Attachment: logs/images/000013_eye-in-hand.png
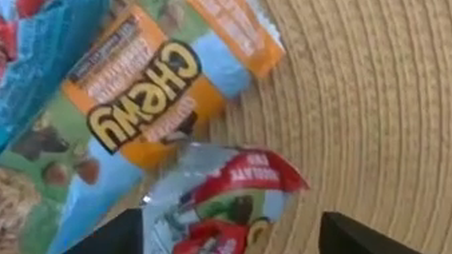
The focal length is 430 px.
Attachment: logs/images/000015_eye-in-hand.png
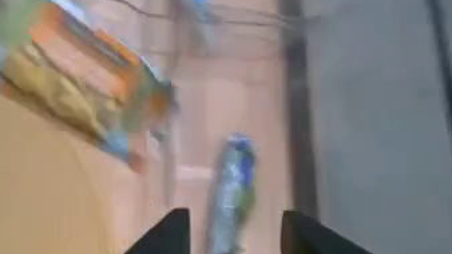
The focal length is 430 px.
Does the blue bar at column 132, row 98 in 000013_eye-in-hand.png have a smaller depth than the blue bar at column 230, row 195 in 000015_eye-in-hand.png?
yes

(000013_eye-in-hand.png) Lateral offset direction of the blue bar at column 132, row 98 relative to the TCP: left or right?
left

